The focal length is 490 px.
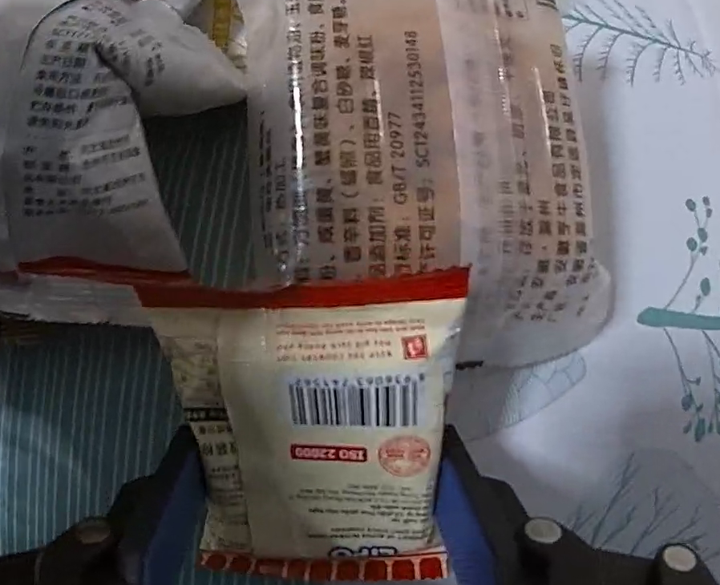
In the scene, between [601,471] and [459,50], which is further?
[601,471]

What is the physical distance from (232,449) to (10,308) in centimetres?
6.8

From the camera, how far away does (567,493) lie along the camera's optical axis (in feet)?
0.443

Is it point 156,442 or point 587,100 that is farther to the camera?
point 587,100

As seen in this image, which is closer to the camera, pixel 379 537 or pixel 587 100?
pixel 379 537

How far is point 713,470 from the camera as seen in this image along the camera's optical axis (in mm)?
135

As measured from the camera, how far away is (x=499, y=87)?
0.363ft

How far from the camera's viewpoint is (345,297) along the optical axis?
9.5 centimetres

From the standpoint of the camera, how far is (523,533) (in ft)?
0.248

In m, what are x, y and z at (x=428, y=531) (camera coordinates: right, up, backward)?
(0.017, -0.057, -0.107)

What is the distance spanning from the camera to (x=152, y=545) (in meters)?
0.071

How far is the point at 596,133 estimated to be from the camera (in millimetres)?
157

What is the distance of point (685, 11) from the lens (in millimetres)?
171

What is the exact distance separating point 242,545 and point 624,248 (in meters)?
0.148

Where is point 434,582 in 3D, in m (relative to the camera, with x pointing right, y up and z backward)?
(0.024, -0.087, -0.129)

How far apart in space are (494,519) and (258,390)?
0.053m

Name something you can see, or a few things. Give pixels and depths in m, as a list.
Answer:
- cream barcode packet [339,437]: 0.100 m

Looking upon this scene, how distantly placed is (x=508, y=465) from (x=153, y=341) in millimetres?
115
